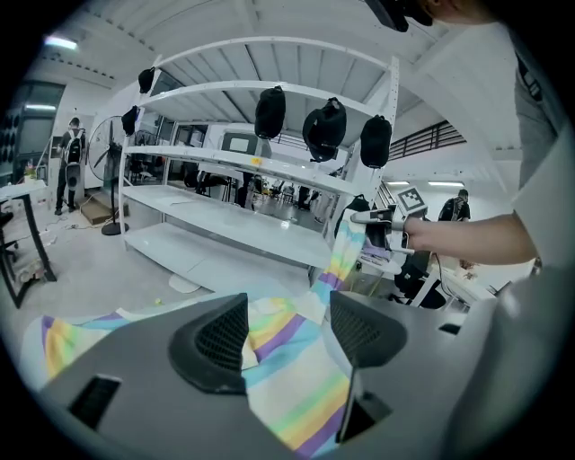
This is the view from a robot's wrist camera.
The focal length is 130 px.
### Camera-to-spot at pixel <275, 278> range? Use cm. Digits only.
114

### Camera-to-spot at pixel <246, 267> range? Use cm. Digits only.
117

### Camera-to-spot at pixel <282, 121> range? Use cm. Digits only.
54

